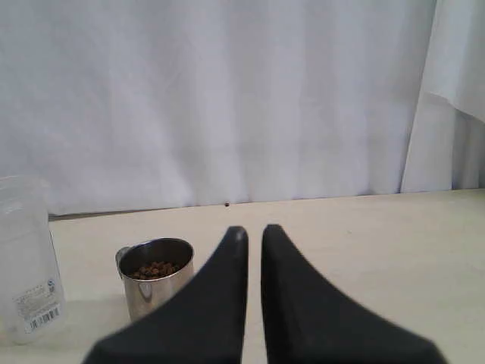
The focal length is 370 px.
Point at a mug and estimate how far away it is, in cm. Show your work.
Position in the image: (155, 283)
Edge pixels: (124, 285), (193, 267)
Size in the image = sqrt((193 - 124)^2 + (285 - 267)^2) = 71 px
Real size ≈ 7.4 cm
Depth = focal length * real size / size in the image = 370 * 7.4 / 71 = 38.6 cm
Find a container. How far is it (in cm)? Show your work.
Position in the image: (26, 258)
Edge pixels: (32, 179), (32, 340)
Size in the image = 340 - 179 = 161 px
Real size ≈ 17.8 cm
Depth = focal length * real size / size in the image = 370 * 17.8 / 161 = 40.9 cm
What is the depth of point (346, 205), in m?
0.702
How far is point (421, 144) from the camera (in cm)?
72.4
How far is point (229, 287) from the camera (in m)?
0.077
